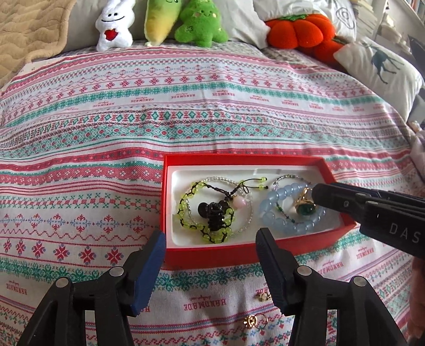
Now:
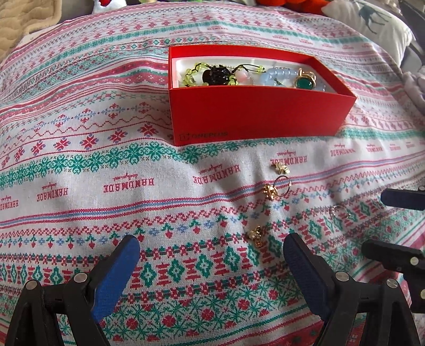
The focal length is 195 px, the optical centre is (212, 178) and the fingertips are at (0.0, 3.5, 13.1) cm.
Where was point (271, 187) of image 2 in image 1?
[251, 317]
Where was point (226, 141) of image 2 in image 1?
[217, 267]
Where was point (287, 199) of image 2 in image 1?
[264, 325]
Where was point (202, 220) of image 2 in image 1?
[190, 343]
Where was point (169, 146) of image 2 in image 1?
[163, 273]
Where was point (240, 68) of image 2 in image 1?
[240, 187]
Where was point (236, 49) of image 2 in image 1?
[238, 158]
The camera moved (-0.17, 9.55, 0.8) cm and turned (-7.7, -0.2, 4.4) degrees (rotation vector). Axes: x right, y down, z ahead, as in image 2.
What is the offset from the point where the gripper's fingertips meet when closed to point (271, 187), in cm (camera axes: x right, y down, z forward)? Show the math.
Same point in image 1: (251, 317)
Lens distortion: too large to triangulate
Depth ≈ 15.0 cm
Right of the camera ≈ 4.7 cm
Down from the camera ≈ 0.7 cm
Offset = (right, down, depth) - fingertips = (4.7, 0.7, 15.0) - (0.0, 3.5, 13.1) = (4.7, -2.8, 1.9) cm
Would the fingertips close on that exact spot? no
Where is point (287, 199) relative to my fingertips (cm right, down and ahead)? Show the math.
Same point in image 1: (264, 325)
Lens distortion: too large to triangulate
Depth ≈ 14.7 cm
Right of the camera ≈ 6.0 cm
Down from the camera ≈ 1.6 cm
Offset = (right, down, depth) - fingertips = (6.0, 1.6, 14.7) - (0.0, 3.5, 13.1) = (6.0, -1.9, 1.6) cm
Would the fingertips close on that exact spot? no
